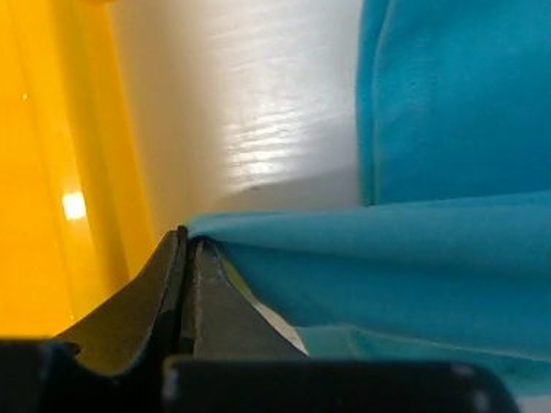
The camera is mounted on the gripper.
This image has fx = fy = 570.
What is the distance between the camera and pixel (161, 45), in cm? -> Somewhere near 17.5 cm.
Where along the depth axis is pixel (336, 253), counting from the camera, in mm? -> 145 mm from the camera.
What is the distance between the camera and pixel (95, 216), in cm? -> It's 12.8 cm away.
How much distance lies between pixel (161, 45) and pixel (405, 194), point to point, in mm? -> 87 mm
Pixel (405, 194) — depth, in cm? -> It's 16.9 cm away.
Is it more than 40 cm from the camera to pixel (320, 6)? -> no
